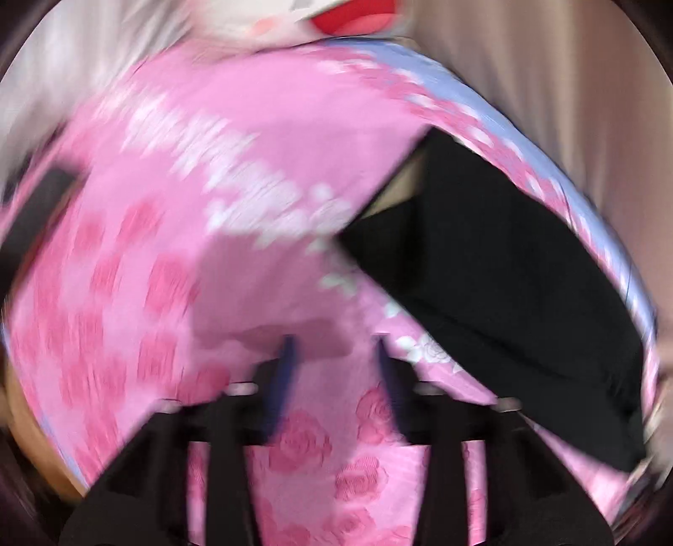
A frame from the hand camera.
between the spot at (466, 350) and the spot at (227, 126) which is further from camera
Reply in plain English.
The spot at (227, 126) is further.
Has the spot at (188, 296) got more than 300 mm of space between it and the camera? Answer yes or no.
No
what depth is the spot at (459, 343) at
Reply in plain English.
Close to 147 mm.
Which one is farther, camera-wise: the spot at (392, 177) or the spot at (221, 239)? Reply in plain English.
The spot at (392, 177) sits farther back.
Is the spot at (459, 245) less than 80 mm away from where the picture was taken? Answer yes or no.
No
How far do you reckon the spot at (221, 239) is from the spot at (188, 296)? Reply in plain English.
40 mm
